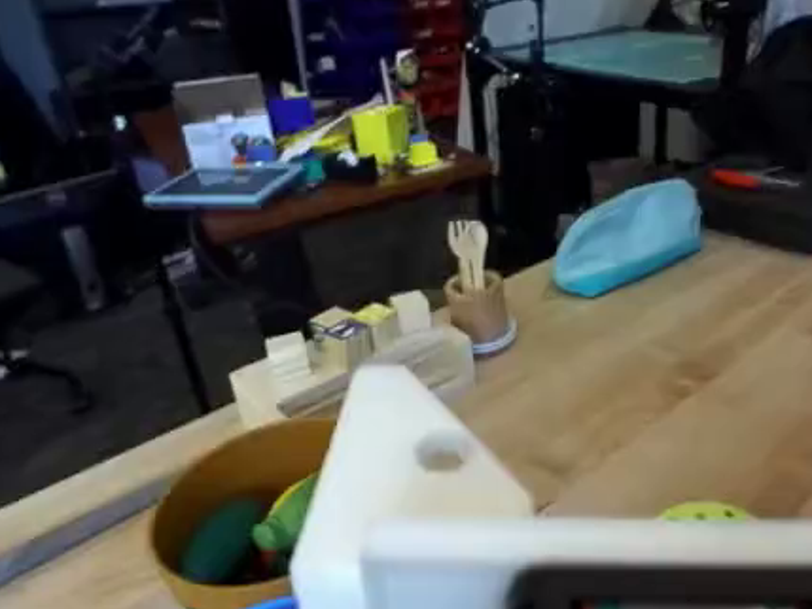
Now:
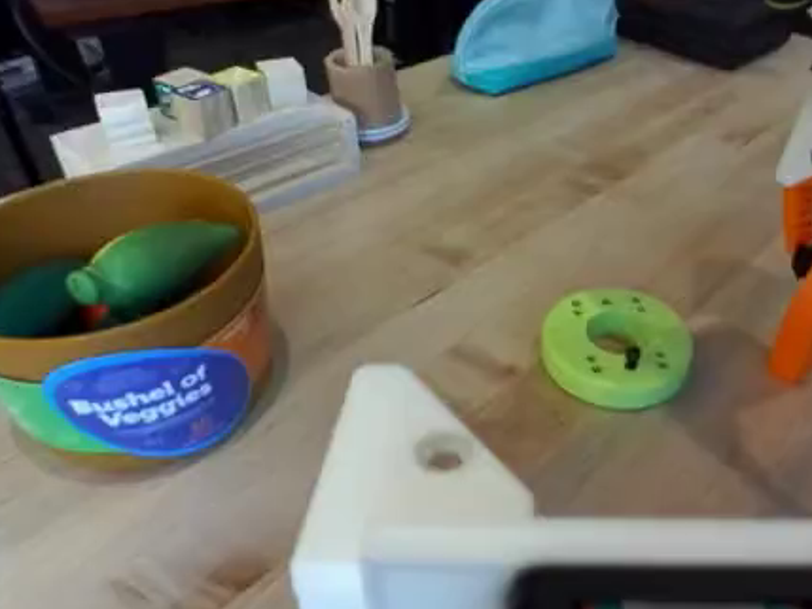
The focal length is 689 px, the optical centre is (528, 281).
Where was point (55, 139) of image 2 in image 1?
[232, 373]
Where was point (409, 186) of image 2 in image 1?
[518, 396]
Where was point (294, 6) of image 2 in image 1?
[412, 197]
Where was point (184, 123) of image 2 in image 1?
[332, 358]
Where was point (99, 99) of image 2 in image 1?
[269, 343]
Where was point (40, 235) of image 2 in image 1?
[228, 477]
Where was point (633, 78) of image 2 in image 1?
[719, 272]
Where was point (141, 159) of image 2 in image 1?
[299, 392]
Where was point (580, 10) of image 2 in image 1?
[665, 215]
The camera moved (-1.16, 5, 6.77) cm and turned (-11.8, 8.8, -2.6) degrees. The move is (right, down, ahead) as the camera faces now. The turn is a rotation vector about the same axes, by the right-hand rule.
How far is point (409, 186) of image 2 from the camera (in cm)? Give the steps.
In image 1: (518, 396)
Lens distortion: small
Corrected for the turn = (518, 396) rotated by (11.8, -8.8, 2.6) degrees = (410, 250)
Parallax in y = 250 - 186 = 64 px
Pixels from centre = 250 - 281 = -31 px
Depth = (focal length * move down - pixels from centre * move ahead) / parallax = (689 * 5 - (-31) * 6.77) / 64 = (3445 - (-209.87)) / 64 = 3654.87 / 64 = 57.1 cm
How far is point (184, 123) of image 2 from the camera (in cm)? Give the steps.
In image 1: (332, 358)
Lens distortion: small
Corrected for the turn = (332, 358) rotated by (11.8, -8.8, 2.6) degrees = (211, 204)
Parallax in y = 204 - 123 = 81 px
Pixels from centre = 204 - 281 = -77 px
Depth = (focal length * move down - pixels from centre * move ahead) / parallax = (689 * 5 - (-77) * 6.77) / 81 = (3445 - (-521.29)) / 81 = 3966.29 / 81 = 49.0 cm
